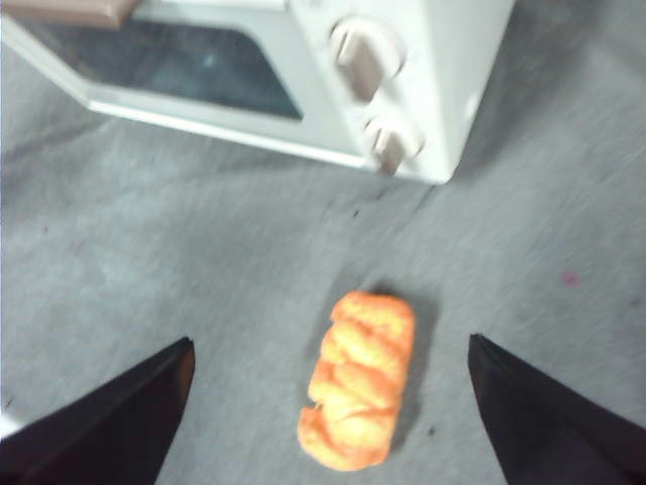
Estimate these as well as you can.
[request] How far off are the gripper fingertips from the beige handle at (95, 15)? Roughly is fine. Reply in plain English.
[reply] The separation between the fingertips and the beige handle at (95, 15) measures 8 inches.
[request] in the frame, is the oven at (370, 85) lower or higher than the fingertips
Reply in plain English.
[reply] The oven at (370, 85) is higher in the frame.
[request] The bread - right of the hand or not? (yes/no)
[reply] Yes.
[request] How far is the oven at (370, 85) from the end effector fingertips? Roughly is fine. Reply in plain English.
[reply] From the end effector fingertips to the oven it is 6 inches.
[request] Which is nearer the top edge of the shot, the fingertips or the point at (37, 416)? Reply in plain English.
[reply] The fingertips are nearer the top of the shot than the point at (37, 416).
